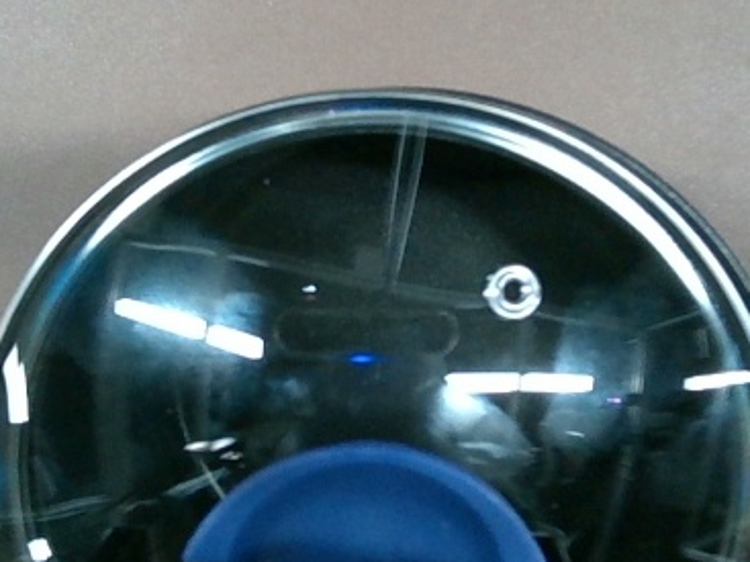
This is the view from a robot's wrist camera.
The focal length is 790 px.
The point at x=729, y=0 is 0.0 inches above the work surface.
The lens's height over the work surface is 9.6 inches.
